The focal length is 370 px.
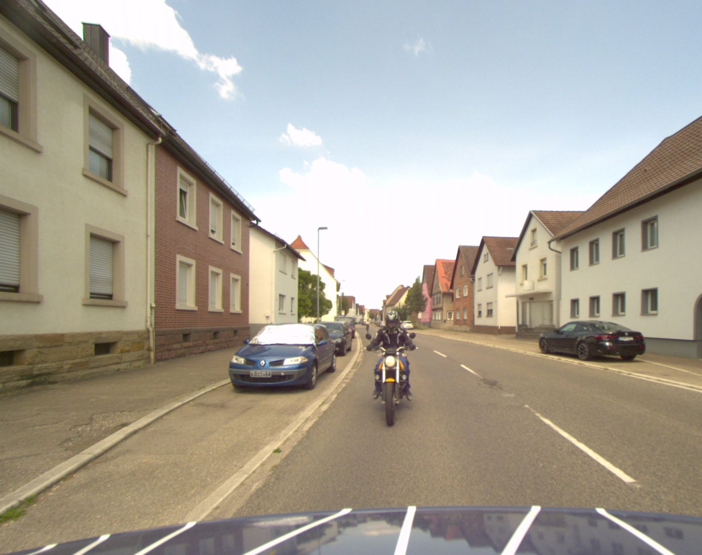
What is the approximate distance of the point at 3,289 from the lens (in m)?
7.92

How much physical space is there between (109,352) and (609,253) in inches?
741

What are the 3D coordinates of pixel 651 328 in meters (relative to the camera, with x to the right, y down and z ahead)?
(11.62, 1.88, 12.28)

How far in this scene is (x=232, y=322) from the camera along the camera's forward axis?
1829 cm

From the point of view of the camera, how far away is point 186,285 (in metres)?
14.6

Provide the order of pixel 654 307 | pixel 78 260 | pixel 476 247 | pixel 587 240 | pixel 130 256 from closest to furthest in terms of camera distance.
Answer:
pixel 78 260 → pixel 130 256 → pixel 654 307 → pixel 587 240 → pixel 476 247

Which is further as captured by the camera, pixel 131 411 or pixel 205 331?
pixel 205 331

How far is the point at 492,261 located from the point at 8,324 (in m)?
32.0

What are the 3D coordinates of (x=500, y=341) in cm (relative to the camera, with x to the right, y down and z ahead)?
(1035, 438, 2359)

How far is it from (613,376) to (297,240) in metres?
59.5

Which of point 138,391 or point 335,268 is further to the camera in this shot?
point 335,268

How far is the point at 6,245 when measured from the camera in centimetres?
810

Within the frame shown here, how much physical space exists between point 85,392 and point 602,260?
62.7 feet

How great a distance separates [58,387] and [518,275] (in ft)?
84.5

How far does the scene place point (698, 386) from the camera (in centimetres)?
677

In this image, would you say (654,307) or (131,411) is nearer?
(131,411)

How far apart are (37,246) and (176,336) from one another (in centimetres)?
544

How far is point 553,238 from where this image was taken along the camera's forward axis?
2127 centimetres

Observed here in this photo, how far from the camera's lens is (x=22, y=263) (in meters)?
8.18

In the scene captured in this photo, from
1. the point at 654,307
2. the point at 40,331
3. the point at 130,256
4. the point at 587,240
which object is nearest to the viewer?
the point at 40,331

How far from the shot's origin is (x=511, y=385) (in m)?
8.14

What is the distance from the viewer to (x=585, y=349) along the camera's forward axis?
1122 centimetres

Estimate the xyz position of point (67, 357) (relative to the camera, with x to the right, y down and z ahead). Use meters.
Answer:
(-5.93, 1.80, 8.88)
